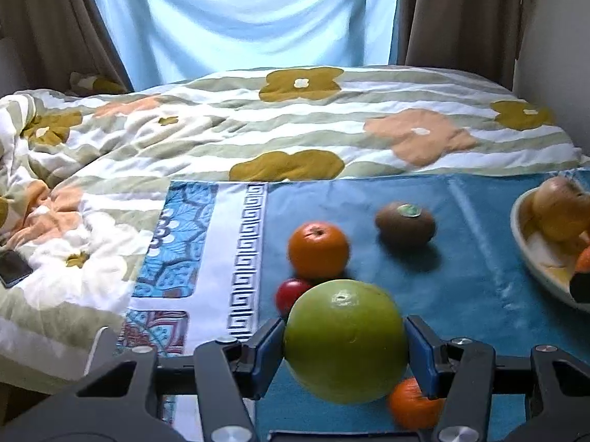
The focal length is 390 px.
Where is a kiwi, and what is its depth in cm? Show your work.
Position in the image: (407, 226)
Edge pixels: (375, 224), (435, 224)
Span in pixels = 435 − 375 = 60 px
Physical span ≈ 6.2 cm
Distance = focal length × physical span / span in pixels = 390 × 6.2 / 60 = 40.3 cm
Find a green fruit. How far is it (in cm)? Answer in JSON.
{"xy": [344, 340], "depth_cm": 12.9}
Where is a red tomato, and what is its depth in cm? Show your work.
Position in the image: (290, 286)
Edge pixels: (276, 308), (301, 279)
Span in pixels = √((301 − 276)² + (308 − 279)²) = 38 px
Physical span ≈ 3.3 cm
Distance = focal length × physical span / span in pixels = 390 × 3.3 / 38 = 33.9 cm
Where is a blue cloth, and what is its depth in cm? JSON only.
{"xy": [192, 7], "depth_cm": 131.3}
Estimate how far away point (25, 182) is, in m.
0.73
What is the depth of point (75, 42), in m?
1.20
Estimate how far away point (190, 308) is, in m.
0.33
